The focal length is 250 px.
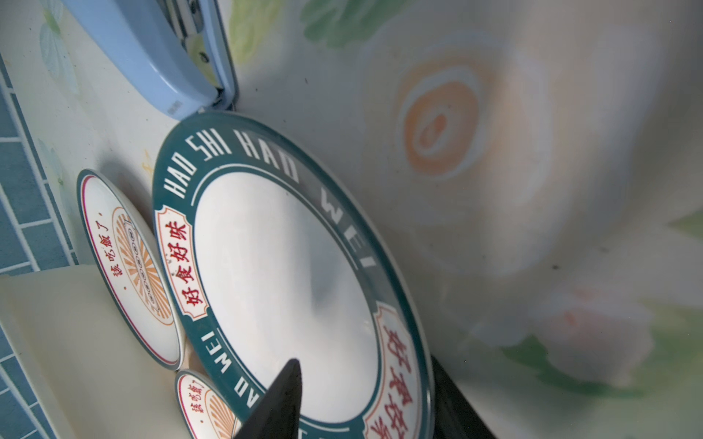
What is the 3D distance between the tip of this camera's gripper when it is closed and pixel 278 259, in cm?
5.6

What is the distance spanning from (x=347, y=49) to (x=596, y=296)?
0.307 feet

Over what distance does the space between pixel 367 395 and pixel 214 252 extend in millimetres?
113

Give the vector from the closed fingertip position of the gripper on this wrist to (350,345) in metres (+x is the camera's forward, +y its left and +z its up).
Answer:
(0.009, 0.002, 0.005)

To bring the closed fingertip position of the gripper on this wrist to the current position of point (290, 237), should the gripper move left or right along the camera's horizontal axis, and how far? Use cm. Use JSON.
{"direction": "left", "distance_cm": 2.7}

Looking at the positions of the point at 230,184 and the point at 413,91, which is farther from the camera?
the point at 230,184

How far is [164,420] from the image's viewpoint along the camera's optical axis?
0.838ft

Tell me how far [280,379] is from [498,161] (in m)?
0.090

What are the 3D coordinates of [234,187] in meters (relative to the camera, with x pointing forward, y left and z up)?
(0.112, 0.056, 0.018)

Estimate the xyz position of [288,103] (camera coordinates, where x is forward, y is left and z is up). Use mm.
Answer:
(95, 26, 45)

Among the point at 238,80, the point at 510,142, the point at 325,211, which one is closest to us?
the point at 510,142

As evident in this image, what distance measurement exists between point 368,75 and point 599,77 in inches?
2.15

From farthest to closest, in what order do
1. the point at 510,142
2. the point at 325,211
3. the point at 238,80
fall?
the point at 238,80, the point at 325,211, the point at 510,142

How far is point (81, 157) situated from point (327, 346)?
0.334 m

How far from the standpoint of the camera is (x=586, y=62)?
2.02 inches

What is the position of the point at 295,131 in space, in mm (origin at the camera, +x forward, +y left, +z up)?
(97, 24, 36)

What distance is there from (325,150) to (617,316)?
0.094 meters

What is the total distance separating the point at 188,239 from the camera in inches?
5.93

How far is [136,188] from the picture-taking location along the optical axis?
20.3 cm

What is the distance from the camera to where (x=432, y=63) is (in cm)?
6.6

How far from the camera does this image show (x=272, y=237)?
11.3 centimetres

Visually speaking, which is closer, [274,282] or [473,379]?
[473,379]

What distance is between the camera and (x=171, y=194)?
134mm

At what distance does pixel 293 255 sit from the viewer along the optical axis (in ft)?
0.357

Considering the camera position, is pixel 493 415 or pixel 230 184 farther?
pixel 230 184

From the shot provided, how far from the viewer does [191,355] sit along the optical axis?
21.8 cm

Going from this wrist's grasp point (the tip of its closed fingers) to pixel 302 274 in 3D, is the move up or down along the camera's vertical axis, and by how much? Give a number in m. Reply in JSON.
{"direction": "up", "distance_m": 0.032}
